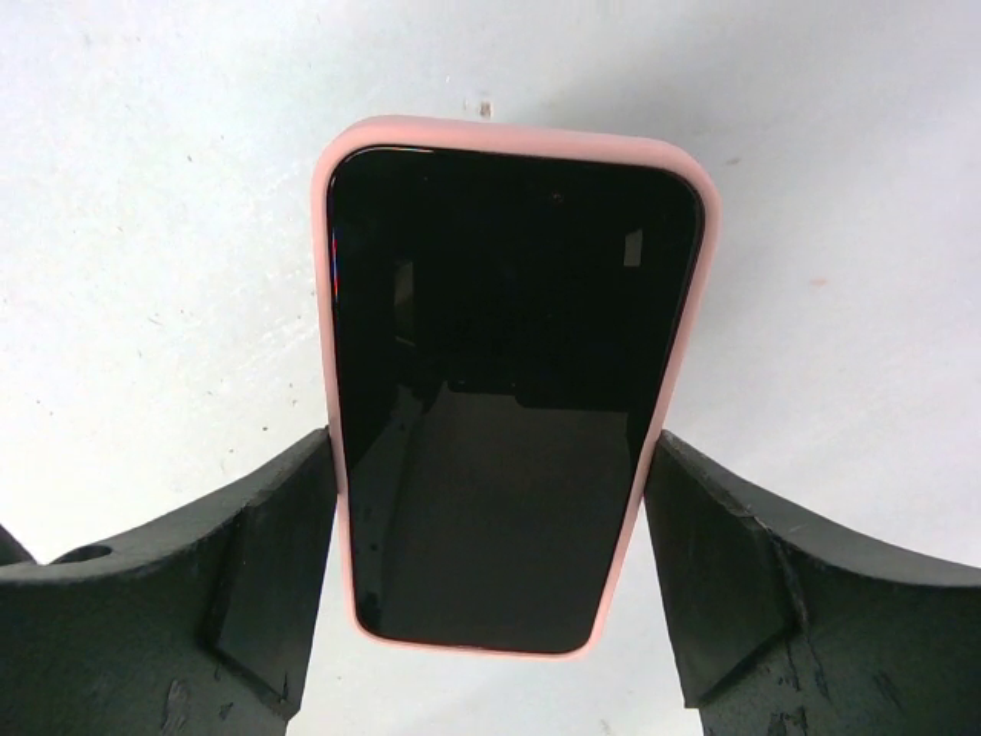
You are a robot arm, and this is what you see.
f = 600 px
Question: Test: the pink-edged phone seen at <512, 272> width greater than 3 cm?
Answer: yep

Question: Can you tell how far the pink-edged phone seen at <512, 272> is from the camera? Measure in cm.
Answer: 11.6 cm or so.

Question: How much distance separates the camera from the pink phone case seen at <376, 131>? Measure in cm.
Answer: About 10.5 cm from the camera.

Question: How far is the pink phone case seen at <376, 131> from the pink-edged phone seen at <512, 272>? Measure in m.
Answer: roughly 0.035 m

